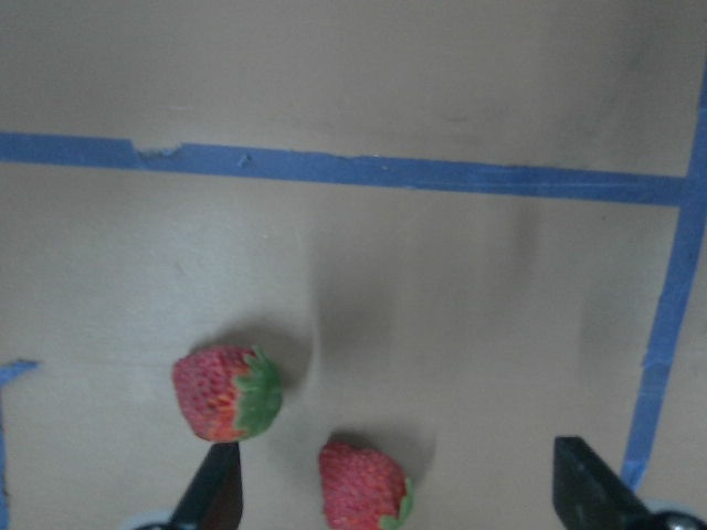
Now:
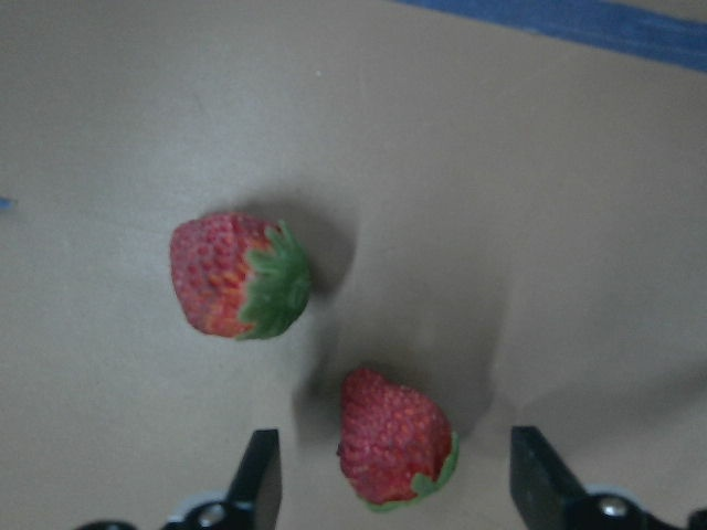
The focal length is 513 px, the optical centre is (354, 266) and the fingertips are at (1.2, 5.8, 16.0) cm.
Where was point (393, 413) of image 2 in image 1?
[359, 473]
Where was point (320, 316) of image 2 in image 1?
[293, 406]
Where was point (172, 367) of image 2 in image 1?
[182, 468]
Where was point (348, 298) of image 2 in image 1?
[312, 389]
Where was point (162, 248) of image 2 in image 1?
[164, 379]
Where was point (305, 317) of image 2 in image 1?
[282, 411]
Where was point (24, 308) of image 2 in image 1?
[56, 442]
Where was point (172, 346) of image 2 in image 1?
[181, 451]
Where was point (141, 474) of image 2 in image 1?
out of view
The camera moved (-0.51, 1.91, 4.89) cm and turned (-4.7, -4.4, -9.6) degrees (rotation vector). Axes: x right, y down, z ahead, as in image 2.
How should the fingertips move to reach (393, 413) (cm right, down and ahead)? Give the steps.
Same point in image 1: (359, 473)
Lens distortion: small
With the camera's turn undone = (359, 473) rotated by (4.7, 4.4, 9.6) degrees = (367, 427)
Shift in x = 367 - 393 = -26 px
Pixels from centre = 367 - 354 = 13 px
Depth = (focal length * move right - pixels from centre * move ahead) / shift = (513 * (-0.51) - 13 * 4.89) / (-26) = (-261.63 - 63.57) / (-26) = -325.2 / (-26) = 12.5 cm
Right of the camera = (x - centre x) * depth / focal length = (393 - 354) * 12.5 / 513 = 1.0 cm
Down from the camera = (y - centre y) * depth / focal length = (413 - 266) * 12.5 / 513 = 3.6 cm
Offset = (right, down, depth) - fingertips = (1.0, 3.6, 12.5) - (1.2, 5.8, 16.0) = (-0.2, -2.2, -3.5) cm
Between the fingers? no
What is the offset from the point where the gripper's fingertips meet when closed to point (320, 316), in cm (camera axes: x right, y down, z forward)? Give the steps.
Same point in image 1: (293, 406)
Lens distortion: small
With the camera's turn undone = (293, 406) rotated by (4.7, 4.4, 9.6) degrees = (315, 352)
Shift in y = 352 - 316 = 36 px
Pixels from centre = 352 - 266 = 86 px
Depth = (focal length * move down - pixels from centre * move ahead) / shift = (513 * 1.91 - 86 * 4.89) / 36 = (979.83 - 420.54) / 36 = 559.29 / 36 = 15.5 cm
Right of the camera = (x - centre x) * depth / focal length = (320 - 354) * 15.5 / 513 = -1.0 cm
Down from the camera = (y - centre y) * depth / focal length = (316 - 266) * 15.5 / 513 = 1.5 cm
Offset = (right, down, depth) - fingertips = (-1.0, 1.5, 15.5) - (1.2, 5.8, 16.0) = (-2.2, -4.3, -0.5) cm
Between the fingers? no
